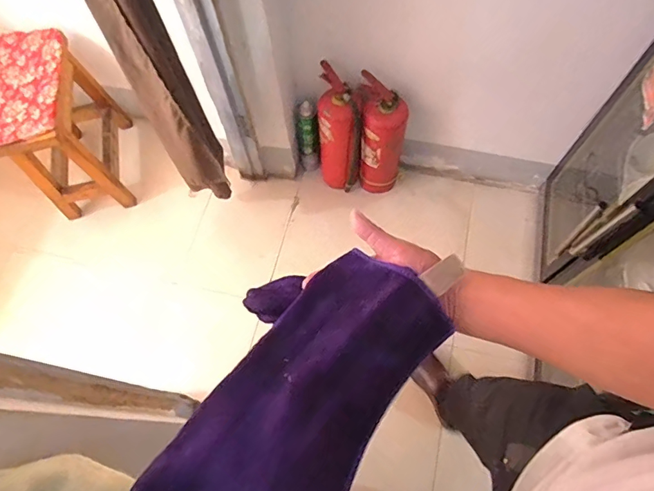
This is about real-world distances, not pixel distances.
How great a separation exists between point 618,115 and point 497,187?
419mm

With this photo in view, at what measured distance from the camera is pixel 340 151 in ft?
4.67

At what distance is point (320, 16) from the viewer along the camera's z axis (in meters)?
1.16

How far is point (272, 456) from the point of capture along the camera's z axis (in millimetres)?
359

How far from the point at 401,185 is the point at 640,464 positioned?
4.125ft

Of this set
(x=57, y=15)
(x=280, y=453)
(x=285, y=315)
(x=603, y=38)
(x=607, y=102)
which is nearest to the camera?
(x=280, y=453)

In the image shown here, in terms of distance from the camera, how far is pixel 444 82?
4.361 ft

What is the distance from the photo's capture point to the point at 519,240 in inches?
59.45

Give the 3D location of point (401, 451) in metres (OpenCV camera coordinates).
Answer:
(0.215, 0.588, 1.280)

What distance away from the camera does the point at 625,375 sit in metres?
0.35

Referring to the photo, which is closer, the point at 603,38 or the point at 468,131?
the point at 603,38

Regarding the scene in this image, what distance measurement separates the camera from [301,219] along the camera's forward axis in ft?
4.56

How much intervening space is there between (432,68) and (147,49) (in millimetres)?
805

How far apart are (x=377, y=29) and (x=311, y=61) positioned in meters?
0.20

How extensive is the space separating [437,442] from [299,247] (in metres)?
0.69

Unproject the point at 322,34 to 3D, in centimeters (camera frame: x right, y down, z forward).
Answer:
(-1.3, -57.1, 121.2)

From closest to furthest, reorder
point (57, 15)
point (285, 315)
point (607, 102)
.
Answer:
point (285, 315) → point (607, 102) → point (57, 15)

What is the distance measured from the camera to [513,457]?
1.766 ft

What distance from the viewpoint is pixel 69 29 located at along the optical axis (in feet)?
4.49

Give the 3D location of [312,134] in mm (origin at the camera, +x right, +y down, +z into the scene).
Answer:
(-47, -359, 1448)

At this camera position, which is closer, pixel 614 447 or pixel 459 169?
pixel 614 447

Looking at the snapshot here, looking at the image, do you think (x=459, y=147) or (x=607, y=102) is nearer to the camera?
(x=607, y=102)

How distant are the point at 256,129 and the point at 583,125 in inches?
37.85
